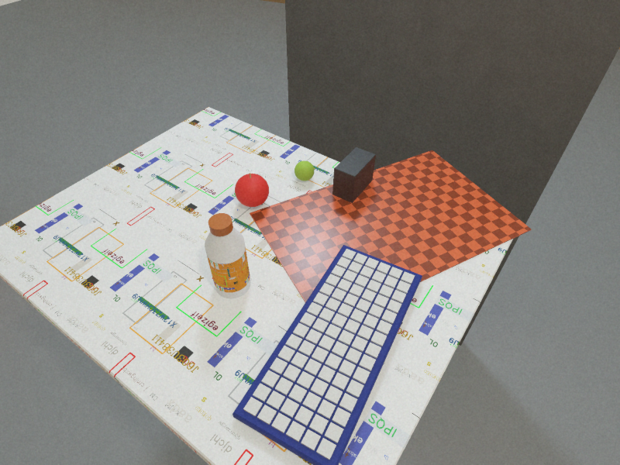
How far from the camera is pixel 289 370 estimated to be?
51.6 centimetres

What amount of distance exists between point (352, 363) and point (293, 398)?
0.086 meters

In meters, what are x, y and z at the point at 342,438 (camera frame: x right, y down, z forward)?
(0.036, 0.228, 0.464)

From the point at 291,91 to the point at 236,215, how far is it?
2.106ft

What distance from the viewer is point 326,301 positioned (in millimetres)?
590

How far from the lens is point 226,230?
20.88 inches

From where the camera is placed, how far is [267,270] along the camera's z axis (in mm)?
648

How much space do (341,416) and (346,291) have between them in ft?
0.580

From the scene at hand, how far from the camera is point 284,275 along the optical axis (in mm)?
642

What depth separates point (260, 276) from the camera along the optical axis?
64.1 cm

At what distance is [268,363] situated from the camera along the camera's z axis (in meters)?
0.525

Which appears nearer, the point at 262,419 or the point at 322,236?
the point at 262,419

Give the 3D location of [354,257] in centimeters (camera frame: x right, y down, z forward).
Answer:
(6.9, 3.9, 64.7)

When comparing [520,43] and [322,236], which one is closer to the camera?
[322,236]

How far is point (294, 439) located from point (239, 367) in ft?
0.392

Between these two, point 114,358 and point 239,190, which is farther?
point 239,190

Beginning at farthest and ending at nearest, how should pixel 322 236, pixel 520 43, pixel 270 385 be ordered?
pixel 520 43, pixel 322 236, pixel 270 385

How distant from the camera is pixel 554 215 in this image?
194.0 centimetres

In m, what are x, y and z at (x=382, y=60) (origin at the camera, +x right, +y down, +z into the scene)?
(0.174, -0.414, 1.006)

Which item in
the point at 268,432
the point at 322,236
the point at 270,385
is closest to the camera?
the point at 268,432

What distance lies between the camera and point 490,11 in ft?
2.664

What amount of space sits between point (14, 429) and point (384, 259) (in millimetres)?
1306

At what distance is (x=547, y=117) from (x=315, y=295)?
64.1cm
